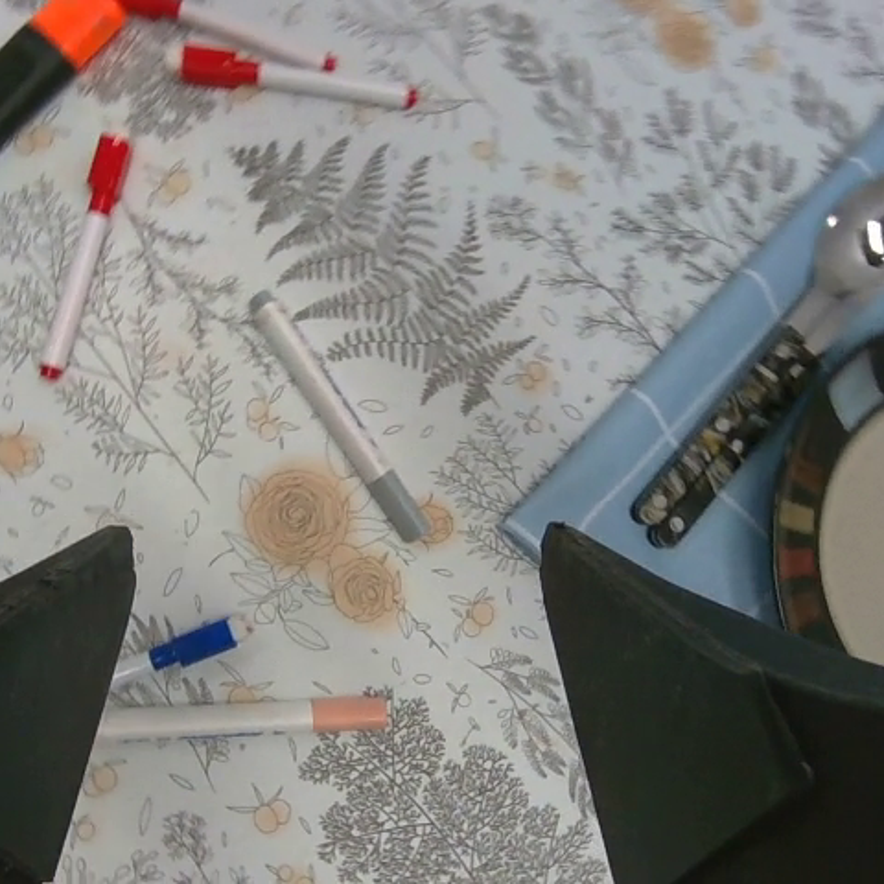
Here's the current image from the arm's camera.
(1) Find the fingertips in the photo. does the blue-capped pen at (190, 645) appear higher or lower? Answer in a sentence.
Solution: In the photo, the blue-capped pen at (190, 645) appears lower than the fingertips.
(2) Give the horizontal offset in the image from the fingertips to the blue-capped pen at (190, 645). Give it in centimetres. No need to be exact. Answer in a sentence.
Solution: Compared with the fingertips, the blue-capped pen at (190, 645) sits off to the side by 6 centimeters to the left.
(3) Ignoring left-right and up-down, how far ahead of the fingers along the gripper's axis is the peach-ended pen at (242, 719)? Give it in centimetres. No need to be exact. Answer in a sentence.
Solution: Moving straight along its axis, the tool tip reaches the level of the peach-ended pen at (242, 719) after 2 centimeters.
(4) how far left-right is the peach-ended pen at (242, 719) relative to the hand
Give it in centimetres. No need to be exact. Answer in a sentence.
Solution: Compared with the fingertips, the peach-ended pen at (242, 719) sits off to the side by 4 centimeters to the left.
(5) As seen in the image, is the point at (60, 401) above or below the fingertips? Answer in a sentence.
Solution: The point at (60, 401) appears above the fingertips in the image.
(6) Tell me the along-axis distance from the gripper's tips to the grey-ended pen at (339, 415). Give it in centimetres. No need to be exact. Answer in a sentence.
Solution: The approach depth from the fingertips to the grey-ended pen at (339, 415) is about 13 centimeters.
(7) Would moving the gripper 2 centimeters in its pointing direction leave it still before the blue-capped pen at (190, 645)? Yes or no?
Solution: Yes
